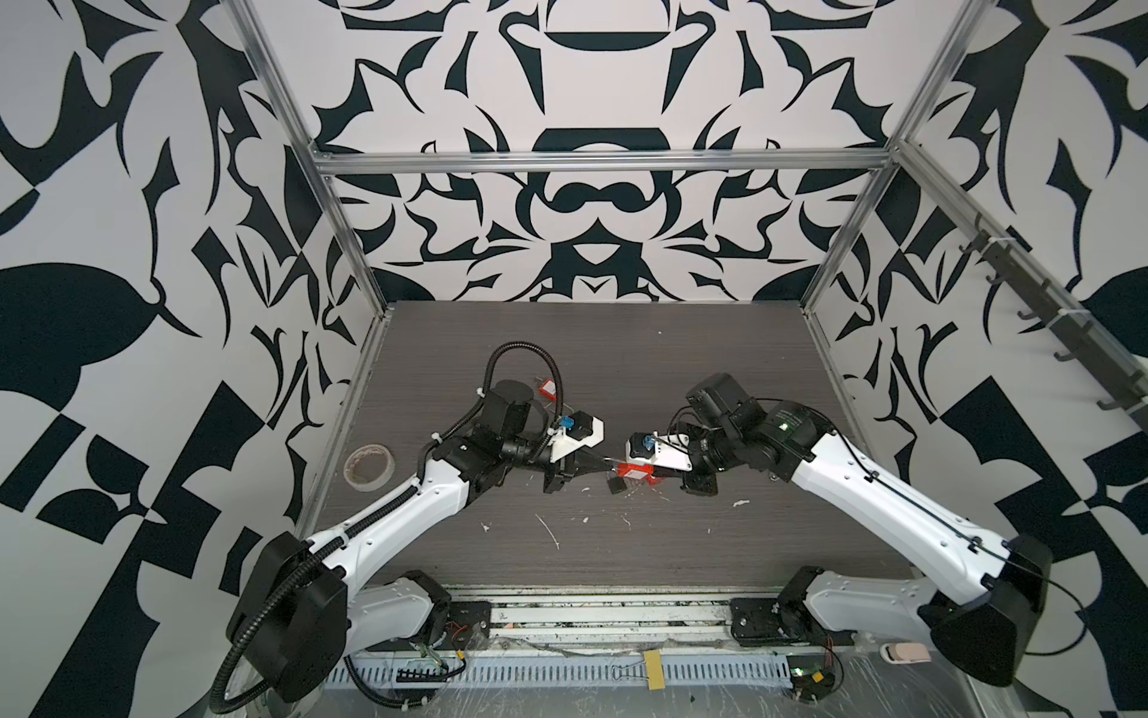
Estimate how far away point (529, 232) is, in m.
1.129
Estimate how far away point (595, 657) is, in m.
0.726
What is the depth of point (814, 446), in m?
0.503
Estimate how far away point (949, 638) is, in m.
0.437
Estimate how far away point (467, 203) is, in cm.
105.6
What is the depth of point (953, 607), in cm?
45.3
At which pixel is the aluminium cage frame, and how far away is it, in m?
(890, 156), 0.939 m
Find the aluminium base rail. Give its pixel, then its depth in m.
(476, 642), 0.731 m
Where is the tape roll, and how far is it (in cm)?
(368, 468), 93.2 cm
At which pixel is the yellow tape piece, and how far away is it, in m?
(656, 678), 0.698 m
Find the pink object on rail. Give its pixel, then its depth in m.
(912, 651), 0.705 m
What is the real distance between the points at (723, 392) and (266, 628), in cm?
54.1
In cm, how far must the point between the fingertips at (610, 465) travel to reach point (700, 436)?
15.4
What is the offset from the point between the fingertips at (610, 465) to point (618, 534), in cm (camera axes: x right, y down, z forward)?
2.6, 16.6, 14.0
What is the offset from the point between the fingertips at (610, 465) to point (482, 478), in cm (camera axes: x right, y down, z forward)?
-17.6, -1.6, -13.1
